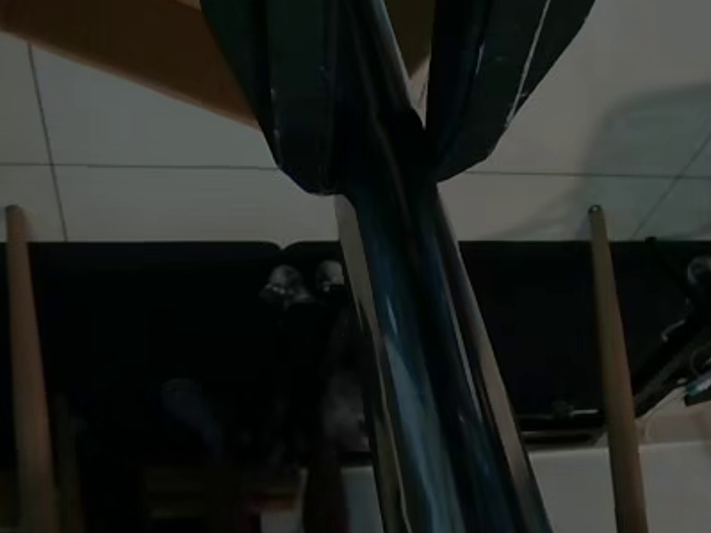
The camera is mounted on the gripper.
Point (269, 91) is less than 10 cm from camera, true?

Yes.

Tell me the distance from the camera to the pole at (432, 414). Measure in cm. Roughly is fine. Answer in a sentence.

Judging by eye, the pole at (432, 414) is 9 cm from the camera.

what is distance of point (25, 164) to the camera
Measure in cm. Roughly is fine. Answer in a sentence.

The range from the camera to point (25, 164) is 99 cm.

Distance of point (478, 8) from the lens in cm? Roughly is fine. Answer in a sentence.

The photo places point (478, 8) at a depth of 8 cm.

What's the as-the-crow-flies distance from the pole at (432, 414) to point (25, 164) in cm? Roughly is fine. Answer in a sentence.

Measured point to point, the pole at (432, 414) and point (25, 164) are 104 cm apart.

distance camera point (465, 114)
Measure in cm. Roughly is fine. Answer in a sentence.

Along the camera's viewing axis, point (465, 114) is 9 cm out.

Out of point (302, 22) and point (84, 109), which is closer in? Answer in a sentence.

Looking at point (302, 22) and point (84, 109), the camera sits closer to point (302, 22).

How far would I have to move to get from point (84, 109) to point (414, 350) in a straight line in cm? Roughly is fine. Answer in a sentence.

Measured point to point, point (84, 109) and point (414, 350) are 95 cm apart.

